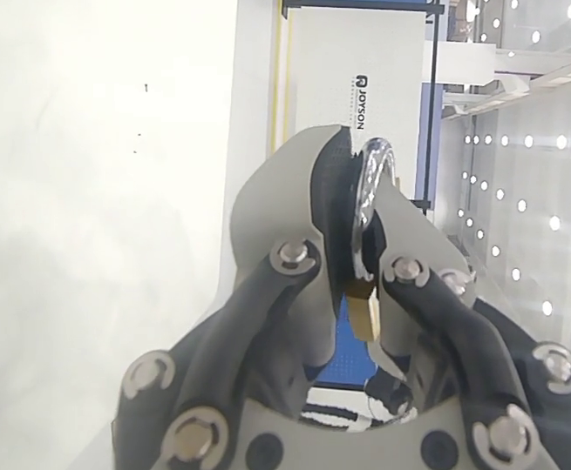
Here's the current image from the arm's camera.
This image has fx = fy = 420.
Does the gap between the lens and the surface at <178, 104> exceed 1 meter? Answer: Nope
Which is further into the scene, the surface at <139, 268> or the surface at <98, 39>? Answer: surface at <139, 268>
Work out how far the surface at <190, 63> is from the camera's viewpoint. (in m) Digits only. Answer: 0.487
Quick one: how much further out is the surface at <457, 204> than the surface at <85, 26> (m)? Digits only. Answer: 7.825
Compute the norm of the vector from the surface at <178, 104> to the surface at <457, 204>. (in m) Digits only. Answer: 8.489
